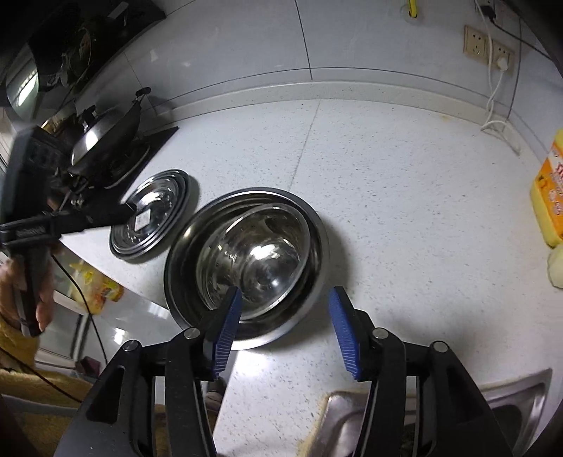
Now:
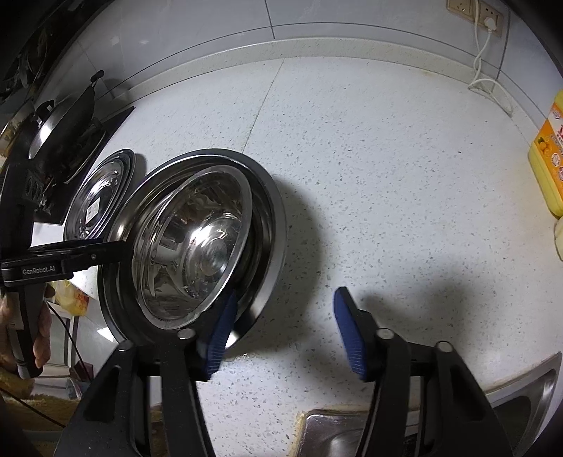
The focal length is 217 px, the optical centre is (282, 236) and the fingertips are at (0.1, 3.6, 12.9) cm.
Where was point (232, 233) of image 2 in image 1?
[285, 255]
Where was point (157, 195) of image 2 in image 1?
[220, 217]
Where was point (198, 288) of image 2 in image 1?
[255, 294]
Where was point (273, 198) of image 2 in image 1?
[320, 233]
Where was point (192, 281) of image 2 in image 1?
[249, 289]
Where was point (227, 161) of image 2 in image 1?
[284, 200]
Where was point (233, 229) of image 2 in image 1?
[286, 252]
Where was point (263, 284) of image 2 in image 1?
[309, 296]
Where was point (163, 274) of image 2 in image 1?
[225, 280]
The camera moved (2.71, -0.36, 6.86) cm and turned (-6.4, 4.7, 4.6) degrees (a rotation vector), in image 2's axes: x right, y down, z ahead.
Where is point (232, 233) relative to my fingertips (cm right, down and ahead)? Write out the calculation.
In image 1: (285, 255)
Lens distortion: small
Corrected for the turn = (285, 255) rotated by (6.4, -4.7, -4.6) degrees = (268, 231)
Shift in x = 268 − 232 = 36 px
Pixels from centre = 268 − 282 = -14 px
Depth = (focal length × move right − pixels from centre × move ahead) / shift = (217 × 2.71 − (-14) × 6.86) / 36 = (588.07 − (-96.04)) / 36 = 684.11 / 36 = 19.0 cm
Right of the camera = (x − centre x) × depth / focal length = (232 − 282) × 19.0 / 217 = -4.4 cm
Down from the camera = (y − centre y) × depth / focal length = (233 − 236) × 19.0 / 217 = -0.3 cm
From the fingertips = (right, down, depth) − fingertips = (-4.4, -0.3, 19.0) − (0.1, 3.6, 12.9) = (-4.5, -3.9, 6.1) cm
Between the fingers? no
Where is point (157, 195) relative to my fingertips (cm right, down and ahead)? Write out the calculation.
In image 1: (220, 217)
Lens distortion: too large to triangulate
Depth by eye ≈ 19.4 cm
Right of the camera ≈ -12.9 cm
Down from the camera ≈ -4.2 cm
From the fingertips = (right, down, depth) − fingertips = (-12.9, -4.2, 19.4) − (0.1, 3.6, 12.9) = (-13.0, -7.8, 6.5) cm
Between the fingers? no
